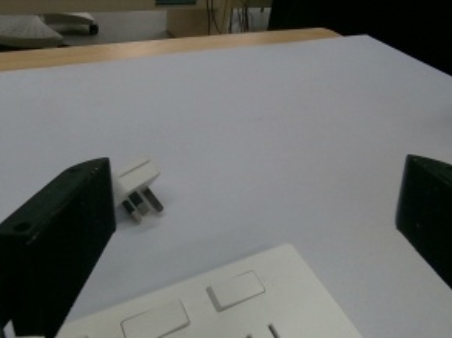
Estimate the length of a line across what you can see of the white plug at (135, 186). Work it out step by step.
True size ≈ 3.2 cm
Endpoints: (126, 168), (149, 210)
Size in pixels = sqrt((149 - 126)^2 + (210 - 168)^2) = 48 px
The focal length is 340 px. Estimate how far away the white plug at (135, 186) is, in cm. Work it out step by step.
Distance = focal length * true size / size in pixels = 340 * 3.2 / 48 = 22.7 cm
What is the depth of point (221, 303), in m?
0.166
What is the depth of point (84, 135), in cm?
29.7
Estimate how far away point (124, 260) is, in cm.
20.8
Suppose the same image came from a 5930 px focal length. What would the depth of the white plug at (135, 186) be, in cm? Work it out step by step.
Distance = focal length * true size / size in pixels = 5930 * 3.2 / 48 = 395.3 cm
